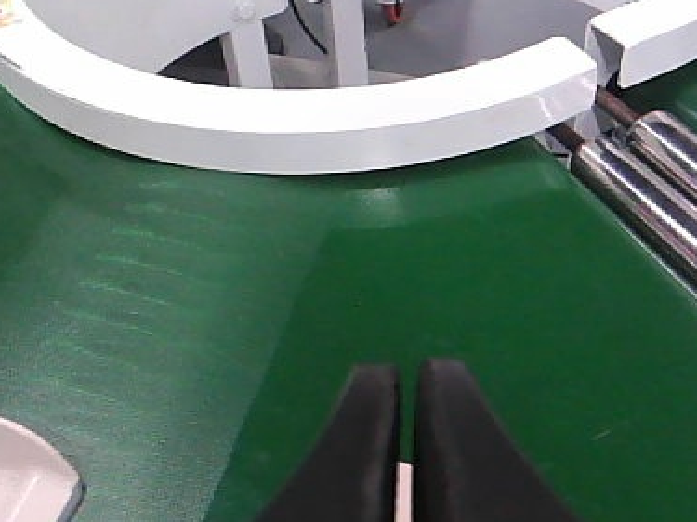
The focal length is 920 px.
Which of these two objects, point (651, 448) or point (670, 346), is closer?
point (651, 448)

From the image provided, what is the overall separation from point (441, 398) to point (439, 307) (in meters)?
0.345

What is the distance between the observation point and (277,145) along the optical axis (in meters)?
0.514

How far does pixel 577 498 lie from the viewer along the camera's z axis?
382 millimetres

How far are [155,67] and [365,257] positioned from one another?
503 mm

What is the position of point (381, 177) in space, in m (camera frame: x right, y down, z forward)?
(0.020, -0.048, 0.527)

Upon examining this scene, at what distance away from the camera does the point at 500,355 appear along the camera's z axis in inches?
17.09

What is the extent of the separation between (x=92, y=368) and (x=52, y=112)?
0.640 ft

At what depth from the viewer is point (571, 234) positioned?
0.483 m

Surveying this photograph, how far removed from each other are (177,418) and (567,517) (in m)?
0.359

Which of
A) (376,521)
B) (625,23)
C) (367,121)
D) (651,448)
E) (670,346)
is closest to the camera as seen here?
(376,521)

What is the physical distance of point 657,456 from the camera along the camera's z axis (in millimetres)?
390

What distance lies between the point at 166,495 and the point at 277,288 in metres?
0.119

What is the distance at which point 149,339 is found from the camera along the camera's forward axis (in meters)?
0.461

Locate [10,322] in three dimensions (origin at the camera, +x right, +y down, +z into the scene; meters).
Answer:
(-0.169, 0.030, 0.478)

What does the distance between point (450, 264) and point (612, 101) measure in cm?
17.6

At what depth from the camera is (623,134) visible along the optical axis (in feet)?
1.799

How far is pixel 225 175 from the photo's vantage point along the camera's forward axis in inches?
21.13

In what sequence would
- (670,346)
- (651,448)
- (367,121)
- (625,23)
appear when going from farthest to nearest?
(625,23), (367,121), (670,346), (651,448)

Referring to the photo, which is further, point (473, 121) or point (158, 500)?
point (473, 121)

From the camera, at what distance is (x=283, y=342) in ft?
1.481

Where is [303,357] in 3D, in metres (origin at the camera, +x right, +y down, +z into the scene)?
(-0.021, 0.046, 0.444)

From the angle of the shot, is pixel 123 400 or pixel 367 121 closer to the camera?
pixel 123 400
